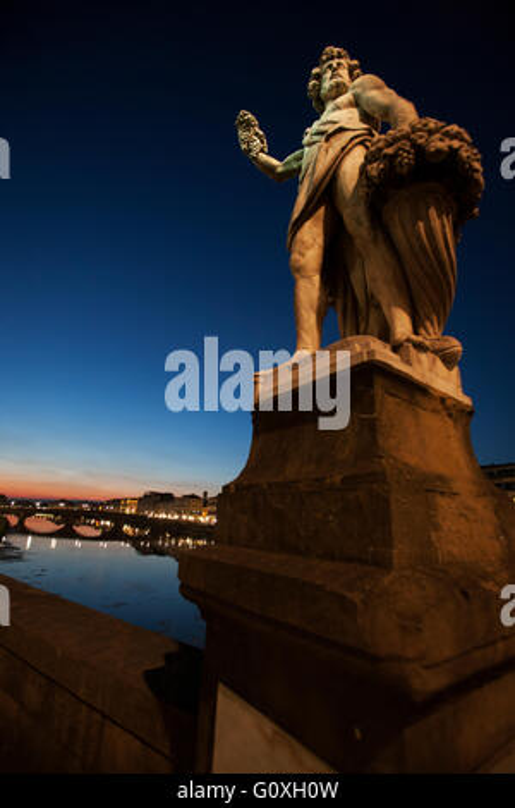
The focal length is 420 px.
Give me the longest visible dimension of the marble statue.
2.15 meters

